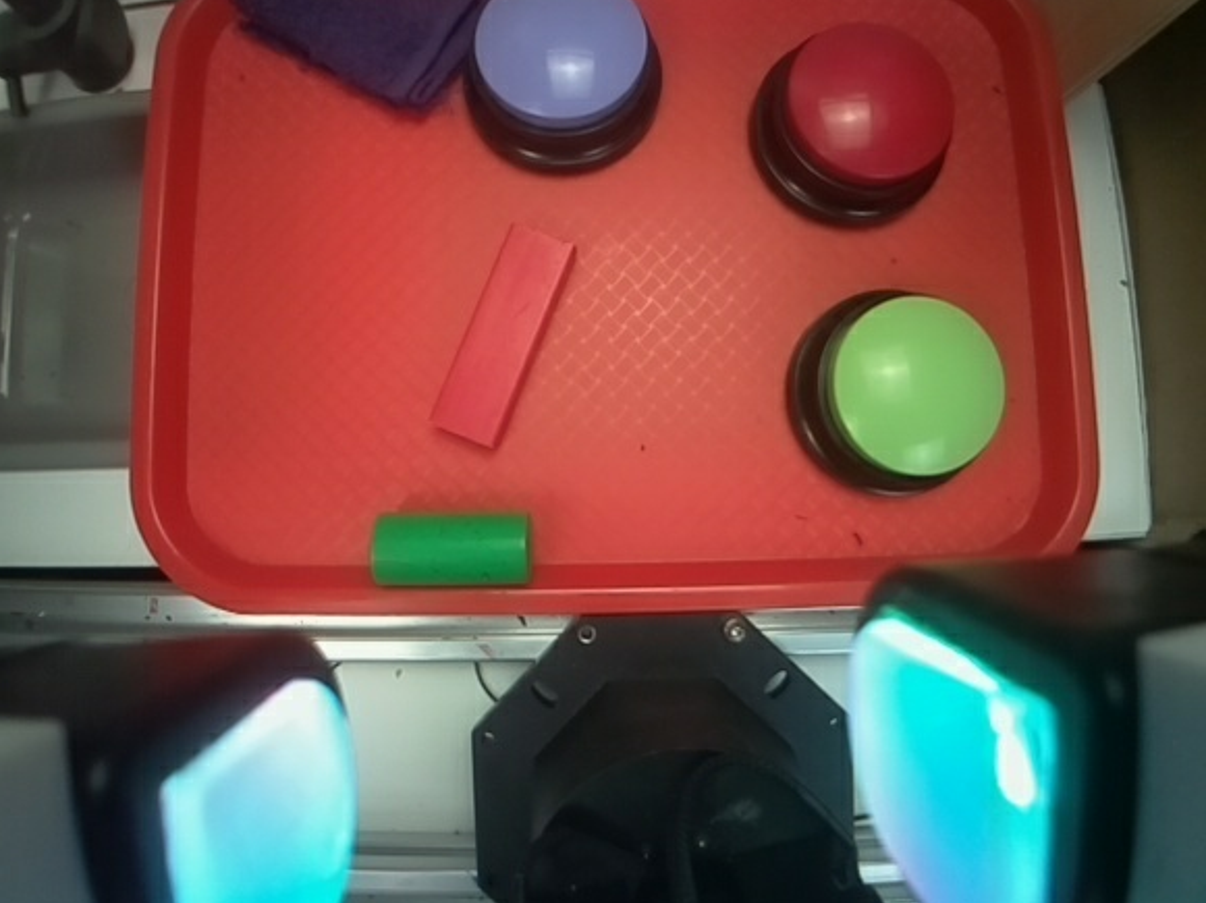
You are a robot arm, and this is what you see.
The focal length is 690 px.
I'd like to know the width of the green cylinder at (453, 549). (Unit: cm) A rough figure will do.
roughly 3 cm

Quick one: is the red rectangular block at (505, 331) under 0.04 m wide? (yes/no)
yes

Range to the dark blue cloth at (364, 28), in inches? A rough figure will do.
roughly 11 in

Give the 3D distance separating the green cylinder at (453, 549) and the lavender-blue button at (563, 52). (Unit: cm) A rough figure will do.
roughly 20 cm

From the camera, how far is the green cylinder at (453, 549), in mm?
roughly 258 mm

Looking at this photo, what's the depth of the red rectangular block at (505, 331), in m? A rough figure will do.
roughly 0.28 m

